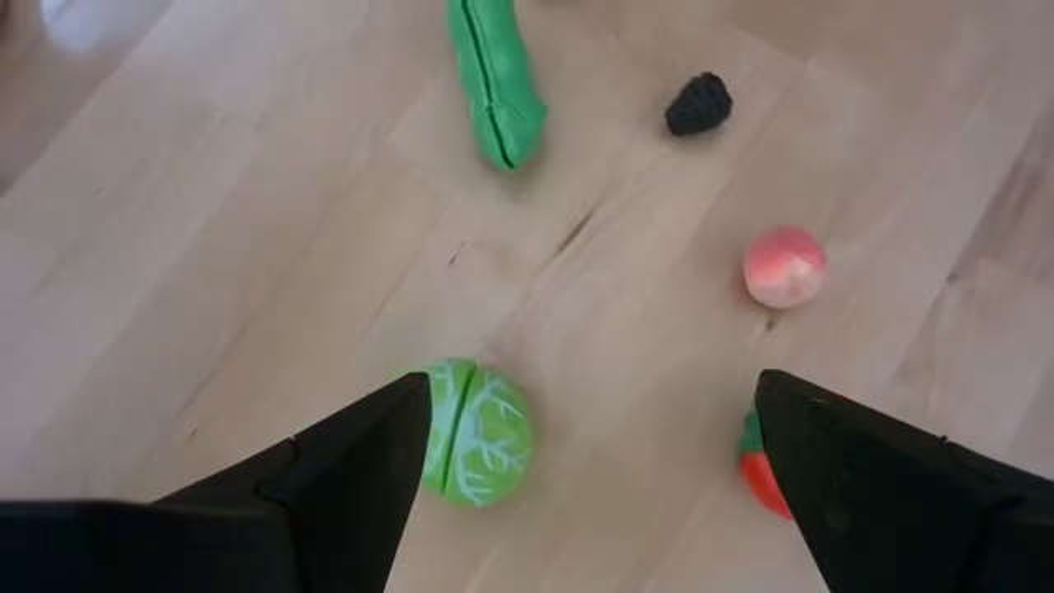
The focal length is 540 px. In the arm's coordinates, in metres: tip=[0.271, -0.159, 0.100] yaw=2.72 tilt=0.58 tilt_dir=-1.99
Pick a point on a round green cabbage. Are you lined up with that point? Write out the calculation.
Round green cabbage: pixel (475, 432)
Where the gripper would land: (560, 409)
Error right in the image ~ -0.028 m
Error up in the image ~ -0.008 m
Image right, in the arm's axes = (cos(yaw), sin(yaw)) = (cos(2.72), sin(2.72)) = (-0.912, 0.409)
Image up, in the arm's axes = (-sin(yaw), cos(yaw)) = (-0.409, -0.912)
Move = error right * image right + error up * image up = -0.028 * (-0.912, 0.409) + (-0.008) * (-0.409, -0.912) = (0.029, -0.004) m
Target = tip + move = (0.271, -0.159) + (0.029, -0.004) = (0.300, -0.163) m
Length of the move = sqrt(0.029**2 + (-0.004)**2) = 0.029 m
Lined up (within 0.02 m)? 0.029 >= 0.02, so no
